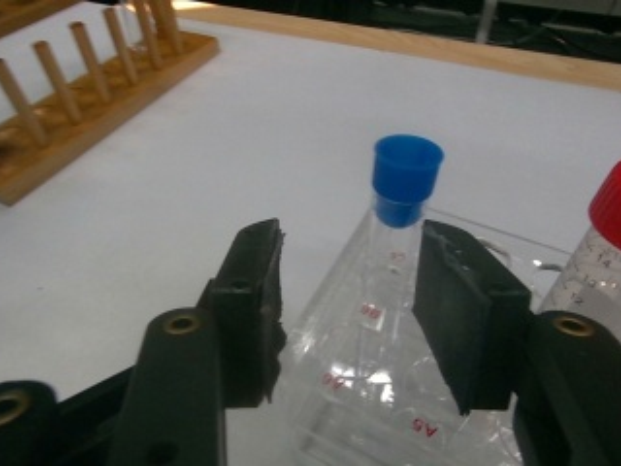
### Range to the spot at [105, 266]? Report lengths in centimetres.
About 23.1 cm

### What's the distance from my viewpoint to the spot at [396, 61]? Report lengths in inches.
About 15.1 in

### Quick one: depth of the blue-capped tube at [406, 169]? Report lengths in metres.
About 0.098 m

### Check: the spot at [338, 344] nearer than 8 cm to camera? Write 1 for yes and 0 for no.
0

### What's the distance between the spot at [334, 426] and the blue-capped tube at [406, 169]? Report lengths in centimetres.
About 11.7 cm

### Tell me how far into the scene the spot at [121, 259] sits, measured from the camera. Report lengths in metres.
About 0.234 m

